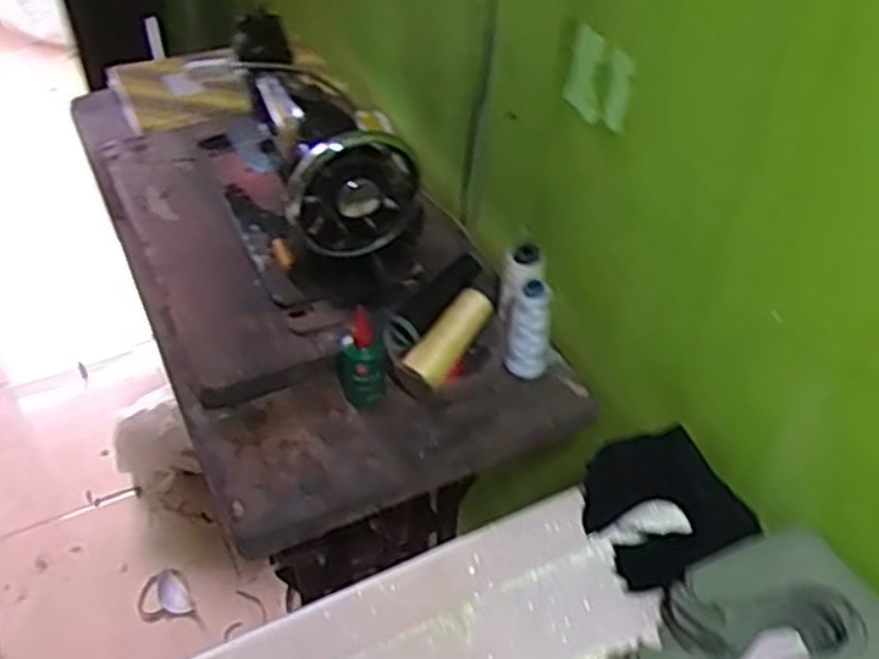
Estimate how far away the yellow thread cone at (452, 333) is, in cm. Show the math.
Opposite edges: (487, 298), (414, 380)
True span ≈ 11.2 cm
Span in pixels = √((487 - 414)² + (380 - 298)²) = 110 px
Focal length ≈ 870 px
Distance from the camera = focal length × true span / span in pixels = 870 × 11.2 / 110 = 88.6 cm
